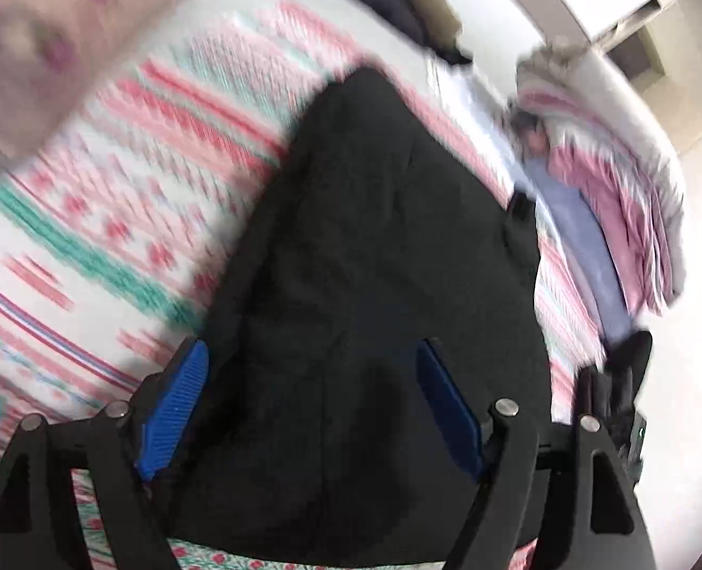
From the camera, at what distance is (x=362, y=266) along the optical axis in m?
0.19

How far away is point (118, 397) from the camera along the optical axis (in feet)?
0.36

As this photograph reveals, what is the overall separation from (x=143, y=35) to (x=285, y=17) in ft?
0.65

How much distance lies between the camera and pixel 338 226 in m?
0.19

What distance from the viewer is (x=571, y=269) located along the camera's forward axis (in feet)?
2.27

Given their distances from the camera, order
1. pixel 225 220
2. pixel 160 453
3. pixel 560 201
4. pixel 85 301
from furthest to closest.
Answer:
pixel 560 201
pixel 225 220
pixel 85 301
pixel 160 453

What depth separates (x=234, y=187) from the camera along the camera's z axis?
0.18 meters

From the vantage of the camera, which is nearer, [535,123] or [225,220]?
[225,220]

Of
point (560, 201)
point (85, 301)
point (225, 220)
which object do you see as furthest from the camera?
point (560, 201)

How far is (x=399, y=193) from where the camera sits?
236 mm

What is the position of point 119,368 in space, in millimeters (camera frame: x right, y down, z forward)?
(-99, 39, 113)

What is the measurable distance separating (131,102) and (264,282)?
0.15m

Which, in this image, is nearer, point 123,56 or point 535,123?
point 123,56

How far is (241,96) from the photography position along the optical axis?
207 millimetres

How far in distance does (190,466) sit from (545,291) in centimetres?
59.1

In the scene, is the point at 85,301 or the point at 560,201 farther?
the point at 560,201

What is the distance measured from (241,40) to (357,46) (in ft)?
0.68

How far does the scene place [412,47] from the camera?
1.717 feet

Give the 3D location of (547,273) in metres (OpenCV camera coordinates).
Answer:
(0.388, -0.016, 0.557)

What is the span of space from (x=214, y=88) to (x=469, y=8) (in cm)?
203.7

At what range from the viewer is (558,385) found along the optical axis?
47.3 centimetres

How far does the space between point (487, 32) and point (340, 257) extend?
2101mm

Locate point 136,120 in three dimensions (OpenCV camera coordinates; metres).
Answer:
(-0.127, -0.098, 0.146)
